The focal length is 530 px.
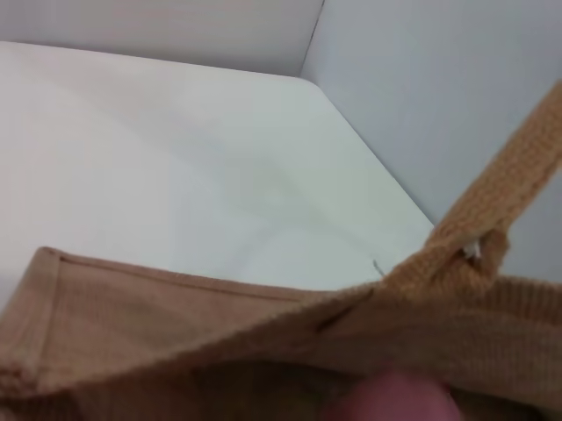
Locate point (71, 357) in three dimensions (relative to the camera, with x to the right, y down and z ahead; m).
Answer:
(-0.119, 0.081, 0.298)

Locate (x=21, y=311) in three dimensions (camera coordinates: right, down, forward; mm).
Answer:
(-155, 59, 315)

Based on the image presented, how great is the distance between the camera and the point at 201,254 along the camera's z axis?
0.402 meters

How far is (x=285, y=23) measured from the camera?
0.767 m

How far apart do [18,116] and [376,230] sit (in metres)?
0.346

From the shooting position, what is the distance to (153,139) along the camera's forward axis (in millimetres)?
521

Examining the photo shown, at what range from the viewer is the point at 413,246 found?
0.500m

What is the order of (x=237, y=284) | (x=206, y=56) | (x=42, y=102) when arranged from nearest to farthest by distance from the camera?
1. (x=237, y=284)
2. (x=42, y=102)
3. (x=206, y=56)

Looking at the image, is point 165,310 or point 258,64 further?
point 258,64

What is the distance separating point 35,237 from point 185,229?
4.21 inches

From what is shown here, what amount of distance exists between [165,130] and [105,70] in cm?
13.7

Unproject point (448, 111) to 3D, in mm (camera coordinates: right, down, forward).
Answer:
(161, -99, 532)

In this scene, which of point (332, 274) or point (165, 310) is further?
point (332, 274)

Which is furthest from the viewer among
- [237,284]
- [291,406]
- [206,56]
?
[206,56]

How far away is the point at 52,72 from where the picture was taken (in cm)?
57.6

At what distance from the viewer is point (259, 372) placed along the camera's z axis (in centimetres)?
31.9

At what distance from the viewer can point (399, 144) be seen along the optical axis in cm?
60.3

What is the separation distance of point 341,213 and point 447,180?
0.114m

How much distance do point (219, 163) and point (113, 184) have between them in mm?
112

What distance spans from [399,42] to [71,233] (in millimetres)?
416

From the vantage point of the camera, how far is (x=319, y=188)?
0.540 m

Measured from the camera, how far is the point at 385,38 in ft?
2.072

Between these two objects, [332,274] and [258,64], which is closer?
[332,274]
